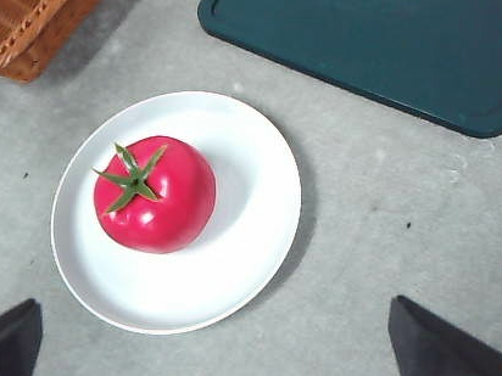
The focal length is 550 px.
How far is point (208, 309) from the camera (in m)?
0.363
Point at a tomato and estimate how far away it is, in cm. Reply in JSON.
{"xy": [159, 194], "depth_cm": 34.6}
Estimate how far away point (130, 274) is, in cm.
39.1
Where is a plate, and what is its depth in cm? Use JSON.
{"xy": [250, 241], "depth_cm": 37.9}
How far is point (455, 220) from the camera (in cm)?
35.6
